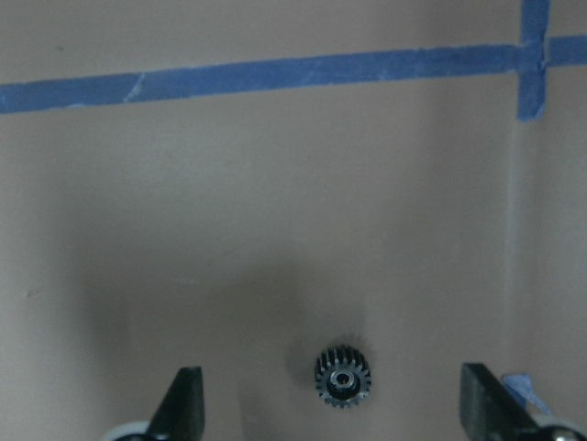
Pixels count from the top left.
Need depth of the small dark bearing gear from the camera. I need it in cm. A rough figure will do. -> about 17cm
